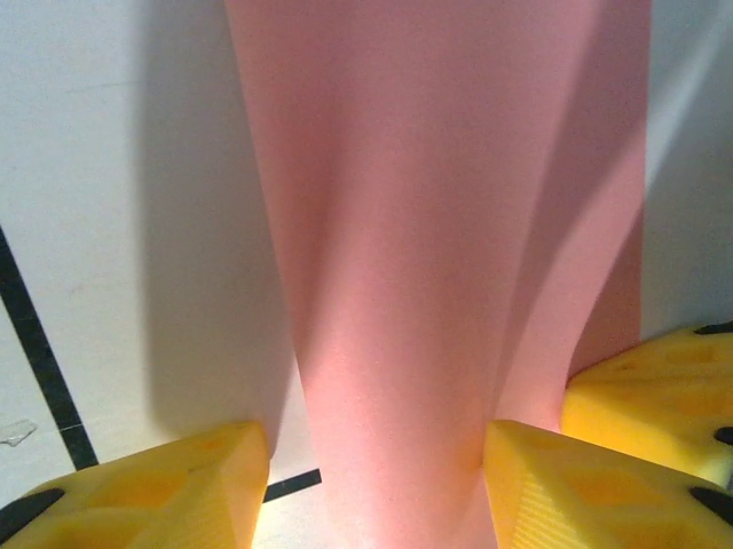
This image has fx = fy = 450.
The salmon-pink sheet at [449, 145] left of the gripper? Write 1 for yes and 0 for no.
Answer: 0
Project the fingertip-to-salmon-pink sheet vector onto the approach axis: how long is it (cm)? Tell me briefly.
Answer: I'd say 2.3 cm.
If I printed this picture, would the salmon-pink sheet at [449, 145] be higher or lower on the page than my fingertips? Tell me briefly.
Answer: In the picture, the salmon-pink sheet at [449, 145] appears higher than the fingertips.
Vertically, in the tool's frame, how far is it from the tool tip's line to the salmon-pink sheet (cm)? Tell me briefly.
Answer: Moving 5.6 cm up aligns it.
